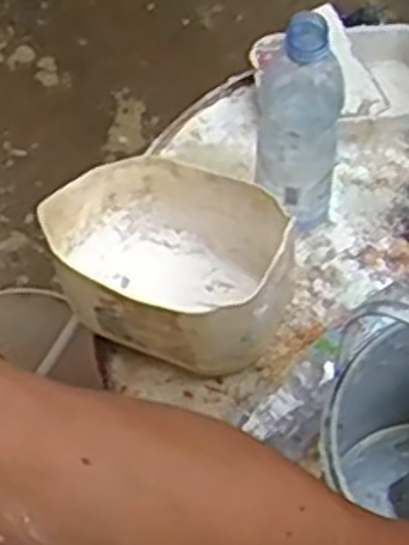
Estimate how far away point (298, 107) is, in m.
0.73
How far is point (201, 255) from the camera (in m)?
0.69
